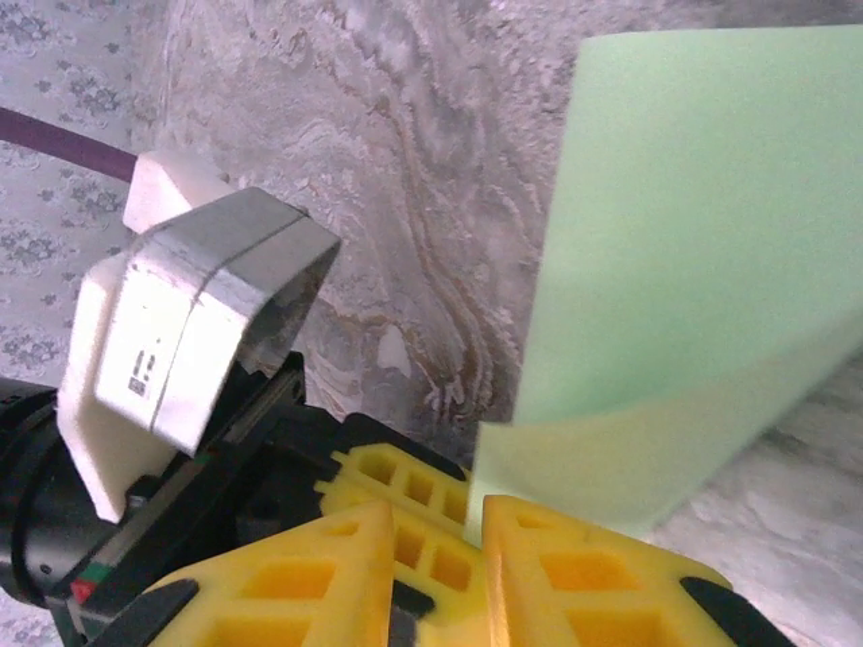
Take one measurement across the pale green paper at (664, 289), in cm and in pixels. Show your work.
Real size ~ 9.4 cm
Endpoints: (664, 33), (664, 514)
Size in the image = 514 - 33 = 481 px
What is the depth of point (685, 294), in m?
0.095
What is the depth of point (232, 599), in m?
0.061
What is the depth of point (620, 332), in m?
0.107
